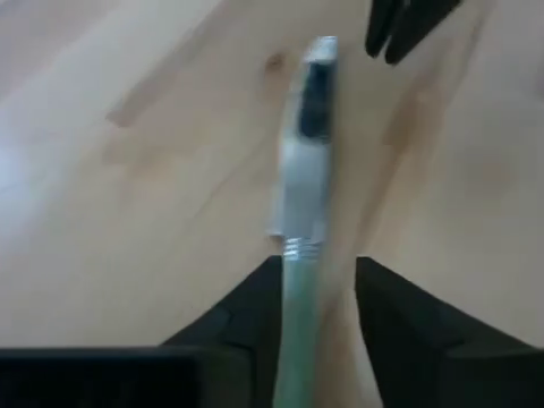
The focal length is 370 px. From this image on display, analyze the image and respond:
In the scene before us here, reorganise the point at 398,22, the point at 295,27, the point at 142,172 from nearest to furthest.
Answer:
the point at 398,22
the point at 142,172
the point at 295,27

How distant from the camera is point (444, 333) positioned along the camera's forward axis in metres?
0.06

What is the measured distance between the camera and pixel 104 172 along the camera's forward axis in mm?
148

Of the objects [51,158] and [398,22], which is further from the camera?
[51,158]

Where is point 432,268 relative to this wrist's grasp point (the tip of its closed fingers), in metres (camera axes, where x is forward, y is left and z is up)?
(0.023, -0.044, -0.003)

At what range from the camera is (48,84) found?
0.17m

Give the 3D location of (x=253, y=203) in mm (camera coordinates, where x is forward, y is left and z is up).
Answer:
(143, 7, 0)

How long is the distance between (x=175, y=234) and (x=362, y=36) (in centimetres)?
14.0

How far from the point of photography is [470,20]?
200 mm

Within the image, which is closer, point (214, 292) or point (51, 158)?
point (214, 292)

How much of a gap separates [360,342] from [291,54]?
137 millimetres

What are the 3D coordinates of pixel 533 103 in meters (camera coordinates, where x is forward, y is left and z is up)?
(0.171, -0.126, 0.048)

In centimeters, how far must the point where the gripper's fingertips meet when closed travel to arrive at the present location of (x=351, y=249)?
3.0

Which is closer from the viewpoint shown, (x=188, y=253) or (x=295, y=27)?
(x=188, y=253)

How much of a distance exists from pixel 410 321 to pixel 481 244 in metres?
0.09

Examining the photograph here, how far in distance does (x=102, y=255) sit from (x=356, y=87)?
13.1 centimetres

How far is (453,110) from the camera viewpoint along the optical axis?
168 mm

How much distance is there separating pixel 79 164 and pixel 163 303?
6.8cm

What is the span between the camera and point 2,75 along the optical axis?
0.562 ft

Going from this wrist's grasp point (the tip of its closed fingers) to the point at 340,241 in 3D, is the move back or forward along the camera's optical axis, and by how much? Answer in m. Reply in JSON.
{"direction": "forward", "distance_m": 0.027}

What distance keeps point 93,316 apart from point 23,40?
14.6cm

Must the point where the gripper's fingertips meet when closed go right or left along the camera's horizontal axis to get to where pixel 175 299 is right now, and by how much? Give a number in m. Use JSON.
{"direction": "left", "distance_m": 0.047}

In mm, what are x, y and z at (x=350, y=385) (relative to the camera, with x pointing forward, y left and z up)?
(113, -25, -57)

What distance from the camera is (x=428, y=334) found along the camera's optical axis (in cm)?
6.1

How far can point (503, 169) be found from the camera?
0.15m

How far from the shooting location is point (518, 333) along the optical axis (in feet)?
0.40

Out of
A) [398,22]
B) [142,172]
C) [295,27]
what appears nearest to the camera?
[398,22]
